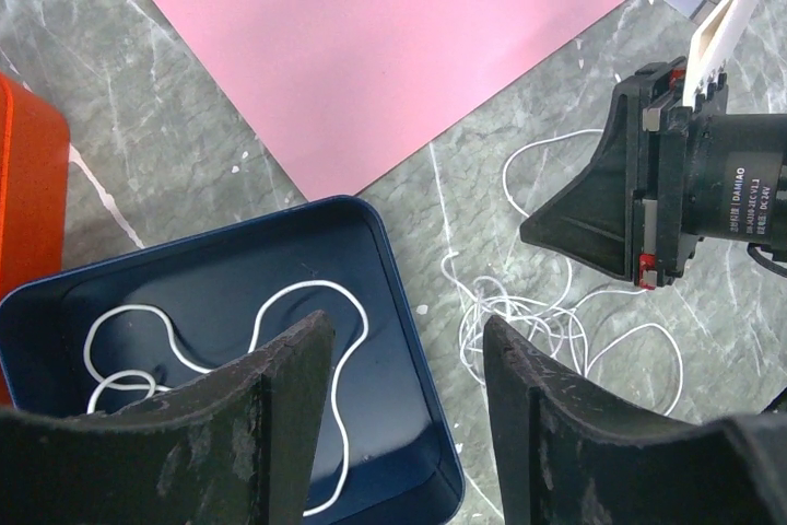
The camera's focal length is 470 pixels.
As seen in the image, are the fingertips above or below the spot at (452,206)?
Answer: Below.
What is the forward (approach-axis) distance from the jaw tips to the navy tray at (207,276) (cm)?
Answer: 8.9 centimeters.
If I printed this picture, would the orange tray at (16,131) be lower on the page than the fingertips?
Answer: No.
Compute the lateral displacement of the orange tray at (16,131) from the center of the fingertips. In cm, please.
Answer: 18.9 centimeters left.
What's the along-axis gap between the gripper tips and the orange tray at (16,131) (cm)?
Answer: 10.6 centimeters.
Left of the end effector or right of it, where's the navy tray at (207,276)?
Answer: Left.
